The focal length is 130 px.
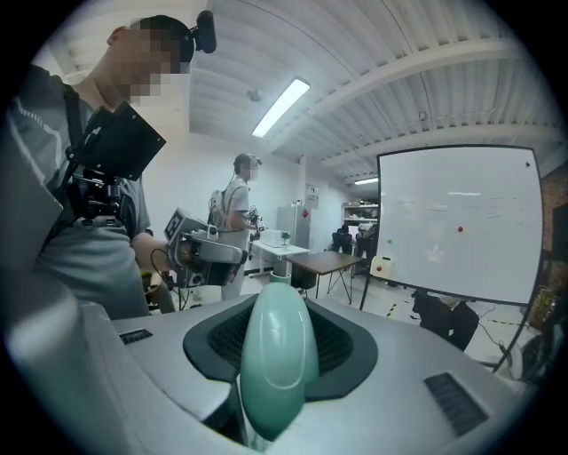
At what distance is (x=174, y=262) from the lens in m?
0.206

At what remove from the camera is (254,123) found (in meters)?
2.343

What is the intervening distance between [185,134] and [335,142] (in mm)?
3395

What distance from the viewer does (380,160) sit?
2.838 ft

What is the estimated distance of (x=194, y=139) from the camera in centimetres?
226.8

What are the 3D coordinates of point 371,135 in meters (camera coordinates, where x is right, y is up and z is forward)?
(1.930, 1.925, 2.237)

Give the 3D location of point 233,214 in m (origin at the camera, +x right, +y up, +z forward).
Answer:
(-0.382, 0.089, 1.052)

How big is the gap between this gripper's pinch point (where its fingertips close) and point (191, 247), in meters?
0.191

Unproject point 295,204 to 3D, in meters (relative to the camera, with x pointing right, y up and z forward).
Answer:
(0.312, 0.464, 2.965)

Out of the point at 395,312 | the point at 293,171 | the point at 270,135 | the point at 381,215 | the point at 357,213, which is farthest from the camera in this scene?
the point at 357,213

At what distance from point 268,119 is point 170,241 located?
2161 mm

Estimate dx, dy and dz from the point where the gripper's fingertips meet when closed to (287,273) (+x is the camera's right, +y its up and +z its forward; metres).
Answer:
(0.124, -0.756, 2.100)

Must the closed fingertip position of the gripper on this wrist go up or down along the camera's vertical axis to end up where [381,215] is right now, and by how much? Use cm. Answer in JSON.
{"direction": "up", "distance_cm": 12.8}

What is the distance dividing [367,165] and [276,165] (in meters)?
2.877

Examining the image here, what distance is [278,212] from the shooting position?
10.756 ft

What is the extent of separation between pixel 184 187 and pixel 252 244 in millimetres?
1894

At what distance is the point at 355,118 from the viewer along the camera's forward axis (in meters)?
1.892

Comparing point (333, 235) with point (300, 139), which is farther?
point (333, 235)

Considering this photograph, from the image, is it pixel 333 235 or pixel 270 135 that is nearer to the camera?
pixel 270 135

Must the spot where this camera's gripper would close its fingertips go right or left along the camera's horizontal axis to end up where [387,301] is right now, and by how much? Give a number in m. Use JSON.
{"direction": "right", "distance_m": 1.936}

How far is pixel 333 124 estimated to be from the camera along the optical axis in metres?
2.214

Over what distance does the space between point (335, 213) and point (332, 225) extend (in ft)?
1.525

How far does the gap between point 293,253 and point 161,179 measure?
279.4 cm

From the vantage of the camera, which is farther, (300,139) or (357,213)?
(357,213)

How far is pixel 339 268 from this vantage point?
1.441 metres

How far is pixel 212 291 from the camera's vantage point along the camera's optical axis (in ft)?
6.989

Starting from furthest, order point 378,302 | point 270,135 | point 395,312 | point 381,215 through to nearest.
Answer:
point 270,135 → point 378,302 → point 395,312 → point 381,215
